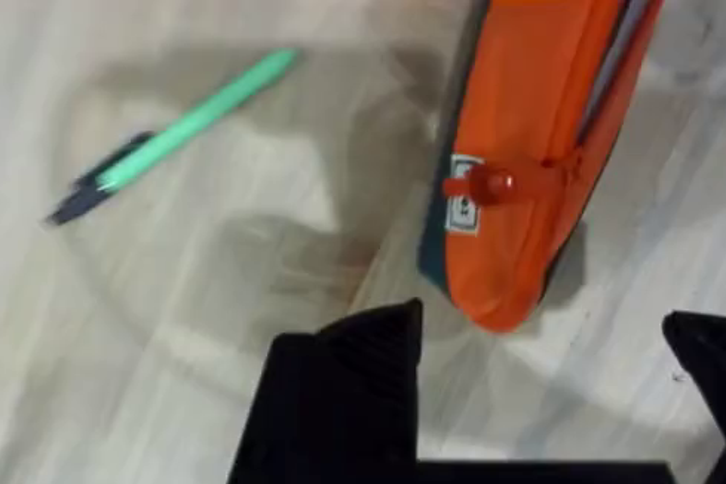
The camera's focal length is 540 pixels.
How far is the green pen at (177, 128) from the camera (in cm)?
26.4
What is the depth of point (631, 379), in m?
0.359
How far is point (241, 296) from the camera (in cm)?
29.6
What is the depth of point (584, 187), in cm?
23.9
